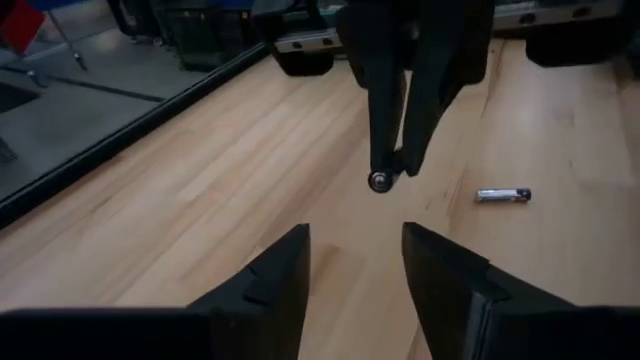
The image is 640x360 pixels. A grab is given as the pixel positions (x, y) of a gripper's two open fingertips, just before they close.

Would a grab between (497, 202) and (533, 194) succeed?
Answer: No

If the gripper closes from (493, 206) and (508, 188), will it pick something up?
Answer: No

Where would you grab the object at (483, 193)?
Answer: [[498, 185], [504, 210]]

